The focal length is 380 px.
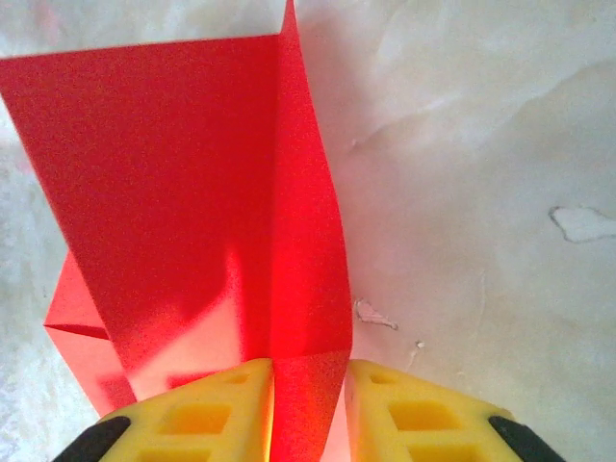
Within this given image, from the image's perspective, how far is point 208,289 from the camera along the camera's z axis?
0.103 m

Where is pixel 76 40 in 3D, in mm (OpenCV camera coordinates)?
(-128, -108, 207)

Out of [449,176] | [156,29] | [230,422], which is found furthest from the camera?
[156,29]

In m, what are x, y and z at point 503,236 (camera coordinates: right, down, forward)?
(0.042, 0.000, 0.081)

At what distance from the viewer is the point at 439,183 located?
0.089 meters

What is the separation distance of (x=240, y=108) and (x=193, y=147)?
17mm

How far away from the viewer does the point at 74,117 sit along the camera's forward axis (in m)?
0.088

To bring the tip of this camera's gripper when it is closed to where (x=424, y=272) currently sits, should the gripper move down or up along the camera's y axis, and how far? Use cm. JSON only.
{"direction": "up", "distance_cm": 2.6}

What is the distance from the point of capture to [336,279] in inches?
3.63

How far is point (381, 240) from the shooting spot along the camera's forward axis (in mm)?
98

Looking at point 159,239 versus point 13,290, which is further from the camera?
point 13,290

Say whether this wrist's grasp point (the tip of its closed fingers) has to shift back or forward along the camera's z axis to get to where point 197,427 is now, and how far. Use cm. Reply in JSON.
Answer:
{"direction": "back", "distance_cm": 2.2}

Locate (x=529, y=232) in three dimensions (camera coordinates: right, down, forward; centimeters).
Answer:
(4.6, -0.1, 7.8)

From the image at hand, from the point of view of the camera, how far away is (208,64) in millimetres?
98

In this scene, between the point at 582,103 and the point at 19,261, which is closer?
the point at 582,103

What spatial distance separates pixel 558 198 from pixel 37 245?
0.947 ft

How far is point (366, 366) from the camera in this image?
8.4cm

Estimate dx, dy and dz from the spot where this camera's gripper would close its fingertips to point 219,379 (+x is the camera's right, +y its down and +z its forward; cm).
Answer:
(-1.9, -0.5, -1.5)

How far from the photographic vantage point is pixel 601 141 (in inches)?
2.79

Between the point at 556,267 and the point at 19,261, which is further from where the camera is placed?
the point at 19,261

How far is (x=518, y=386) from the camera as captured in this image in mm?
80

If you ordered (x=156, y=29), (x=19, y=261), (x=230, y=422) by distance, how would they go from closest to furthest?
1. (x=230, y=422)
2. (x=156, y=29)
3. (x=19, y=261)

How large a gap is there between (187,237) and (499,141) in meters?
0.078

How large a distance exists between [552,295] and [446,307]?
0.022m

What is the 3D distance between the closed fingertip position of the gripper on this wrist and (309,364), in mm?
3

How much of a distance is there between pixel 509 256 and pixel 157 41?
0.162m

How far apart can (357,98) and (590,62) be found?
5.1 cm
